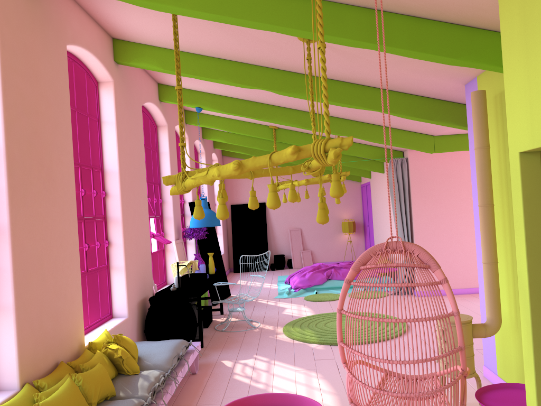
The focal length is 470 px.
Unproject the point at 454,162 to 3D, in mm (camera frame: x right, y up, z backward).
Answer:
(3648, 918, -9283)

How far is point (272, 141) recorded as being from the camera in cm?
1175

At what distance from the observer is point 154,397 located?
13.2ft

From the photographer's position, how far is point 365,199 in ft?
47.8

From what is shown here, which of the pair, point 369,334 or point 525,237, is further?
point 369,334

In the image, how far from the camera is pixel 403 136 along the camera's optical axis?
764 centimetres

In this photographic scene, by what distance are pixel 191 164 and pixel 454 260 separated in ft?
19.0

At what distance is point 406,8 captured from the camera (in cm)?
354

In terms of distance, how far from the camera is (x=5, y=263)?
3.38 meters

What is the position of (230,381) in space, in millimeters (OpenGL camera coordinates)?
(-454, -1942, -5264)

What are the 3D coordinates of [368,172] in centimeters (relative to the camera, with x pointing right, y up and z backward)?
(282, 104, -1347)

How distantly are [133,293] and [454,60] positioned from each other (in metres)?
4.48

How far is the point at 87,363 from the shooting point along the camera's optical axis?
3.88m

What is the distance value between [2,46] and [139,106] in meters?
3.25

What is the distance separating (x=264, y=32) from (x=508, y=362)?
3897 mm

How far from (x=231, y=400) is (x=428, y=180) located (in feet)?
20.7

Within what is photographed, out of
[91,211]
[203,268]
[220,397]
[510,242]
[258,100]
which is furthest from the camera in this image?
[203,268]

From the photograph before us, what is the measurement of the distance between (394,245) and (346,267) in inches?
317

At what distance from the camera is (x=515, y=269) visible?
410 cm

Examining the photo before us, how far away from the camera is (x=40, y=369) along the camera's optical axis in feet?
12.0

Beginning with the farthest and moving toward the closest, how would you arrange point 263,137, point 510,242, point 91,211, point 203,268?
point 263,137, point 203,268, point 91,211, point 510,242

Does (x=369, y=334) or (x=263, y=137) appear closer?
(x=369, y=334)

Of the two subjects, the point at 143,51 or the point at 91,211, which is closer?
the point at 91,211
